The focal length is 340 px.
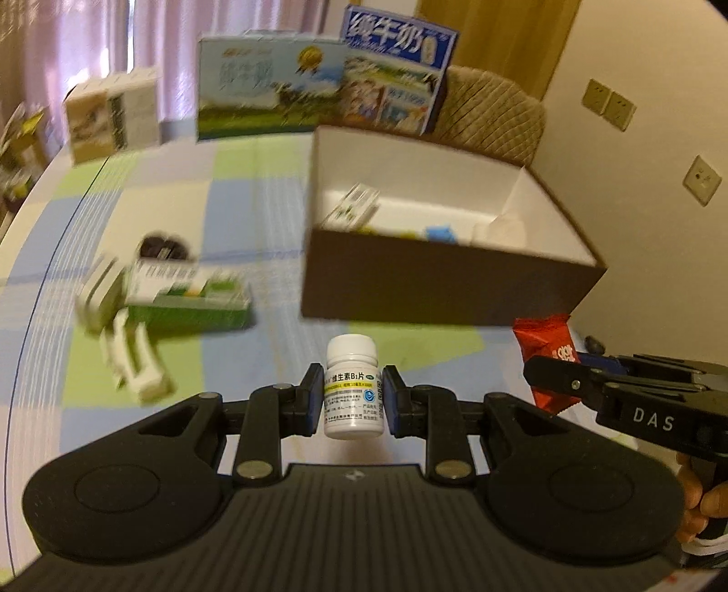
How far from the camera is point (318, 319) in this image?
34.2 cm

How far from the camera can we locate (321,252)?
27.4cm

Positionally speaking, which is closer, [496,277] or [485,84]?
[496,277]

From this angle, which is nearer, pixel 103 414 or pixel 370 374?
pixel 370 374

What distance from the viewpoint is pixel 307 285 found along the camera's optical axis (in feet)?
0.99

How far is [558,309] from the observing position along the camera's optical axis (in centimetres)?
37.1

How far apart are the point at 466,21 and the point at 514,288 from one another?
0.71 metres

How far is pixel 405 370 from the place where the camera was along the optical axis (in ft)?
1.07

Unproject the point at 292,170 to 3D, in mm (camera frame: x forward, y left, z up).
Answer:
(532, 104, 197)

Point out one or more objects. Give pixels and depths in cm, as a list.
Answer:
- open box [437,283]: 31.4 cm
- small white carton [350,207]: 44.0 cm
- green medicine carton [190,296]: 27.8 cm
- checked tablecloth [254,219]: 43.4 cm
- white pill bottle [352,387]: 13.5 cm

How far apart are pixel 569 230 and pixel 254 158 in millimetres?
508

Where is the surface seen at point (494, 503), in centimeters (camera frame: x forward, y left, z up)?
(4.8, -2.5, -3.8)

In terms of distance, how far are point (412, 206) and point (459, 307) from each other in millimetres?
234

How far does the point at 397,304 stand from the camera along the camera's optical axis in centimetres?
33.2

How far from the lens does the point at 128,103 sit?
1.372ft

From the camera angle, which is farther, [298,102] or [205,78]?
[298,102]

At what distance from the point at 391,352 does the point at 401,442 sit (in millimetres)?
95

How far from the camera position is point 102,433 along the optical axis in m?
0.21
